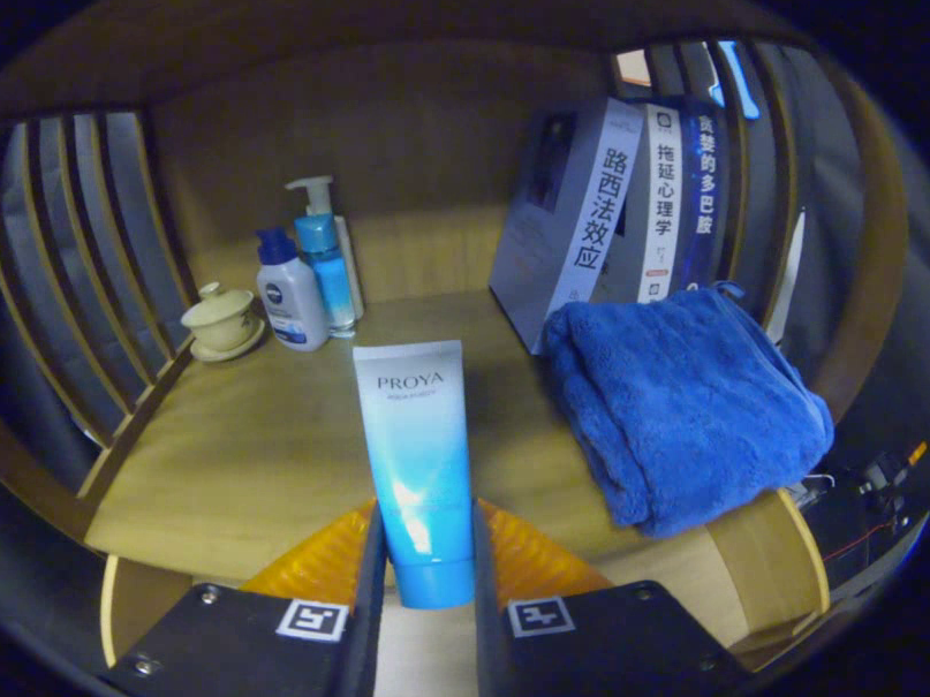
> nearer the camera? the blue tube located at (x=414, y=453) or the countertop located at (x=239, y=453)
blue tube
> Does the blue tube located at (x=414, y=453) measure wider than 2 cm across?
Yes.
